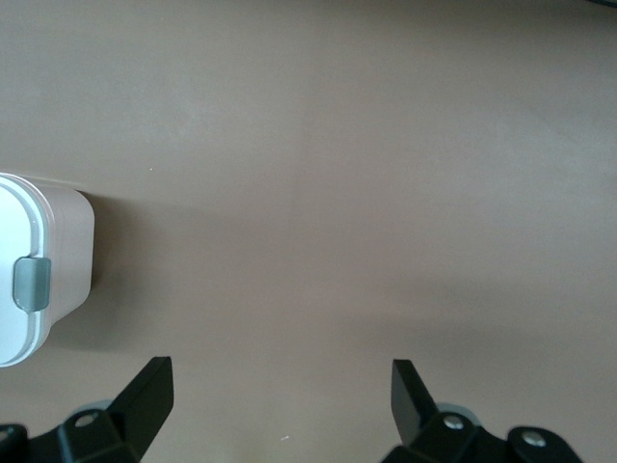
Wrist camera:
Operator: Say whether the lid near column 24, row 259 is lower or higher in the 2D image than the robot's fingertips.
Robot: higher
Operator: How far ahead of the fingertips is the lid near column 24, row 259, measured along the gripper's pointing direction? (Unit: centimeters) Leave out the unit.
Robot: 28
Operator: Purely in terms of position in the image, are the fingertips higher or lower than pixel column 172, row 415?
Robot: higher
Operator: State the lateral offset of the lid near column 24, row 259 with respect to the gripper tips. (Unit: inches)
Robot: left: 13
